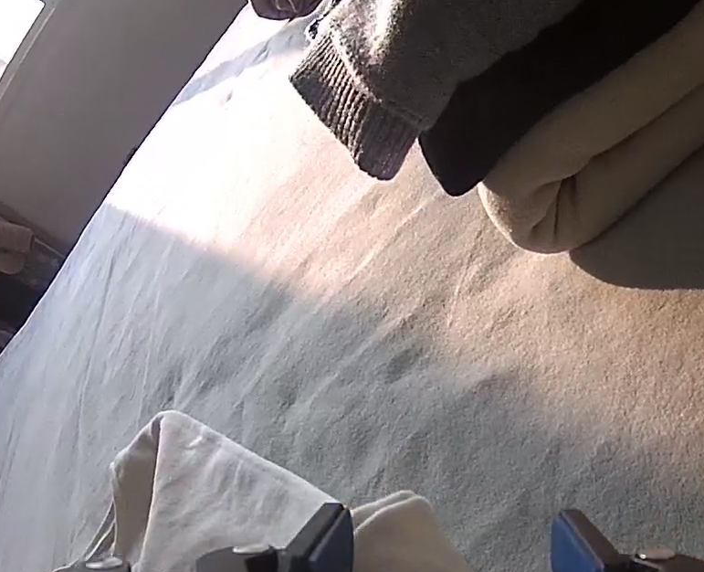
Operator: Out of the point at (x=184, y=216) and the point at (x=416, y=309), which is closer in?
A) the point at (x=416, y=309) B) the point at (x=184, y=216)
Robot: A
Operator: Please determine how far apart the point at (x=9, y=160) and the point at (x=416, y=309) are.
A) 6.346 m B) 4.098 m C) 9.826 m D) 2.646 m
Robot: D
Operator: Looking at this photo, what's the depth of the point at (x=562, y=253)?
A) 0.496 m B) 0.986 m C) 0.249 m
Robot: C
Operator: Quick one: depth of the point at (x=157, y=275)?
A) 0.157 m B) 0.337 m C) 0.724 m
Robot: C
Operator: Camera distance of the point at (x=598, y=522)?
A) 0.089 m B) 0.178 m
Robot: B
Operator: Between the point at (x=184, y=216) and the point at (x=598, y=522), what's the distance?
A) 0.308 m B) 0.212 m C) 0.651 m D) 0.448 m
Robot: C
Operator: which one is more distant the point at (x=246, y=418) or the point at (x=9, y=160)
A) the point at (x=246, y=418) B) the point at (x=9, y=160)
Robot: B
